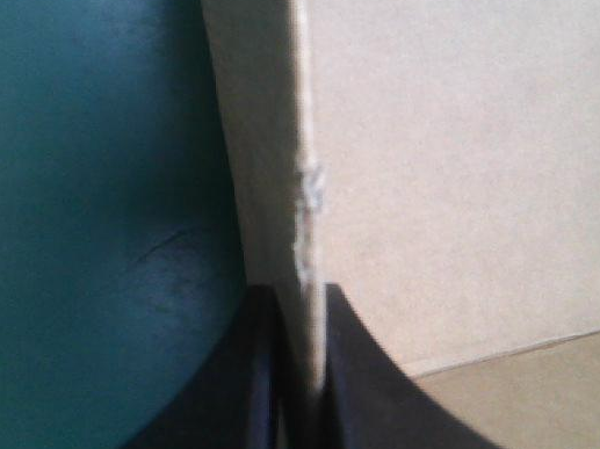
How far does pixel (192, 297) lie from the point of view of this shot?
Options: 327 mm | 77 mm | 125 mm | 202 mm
202 mm
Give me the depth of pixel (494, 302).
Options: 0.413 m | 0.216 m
0.216 m
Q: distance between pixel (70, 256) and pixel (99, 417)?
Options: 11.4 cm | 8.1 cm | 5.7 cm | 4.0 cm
5.7 cm
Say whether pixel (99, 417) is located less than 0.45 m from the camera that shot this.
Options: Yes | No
Yes
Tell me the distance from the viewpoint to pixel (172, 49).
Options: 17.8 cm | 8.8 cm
17.8 cm
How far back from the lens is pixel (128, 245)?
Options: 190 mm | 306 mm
190 mm
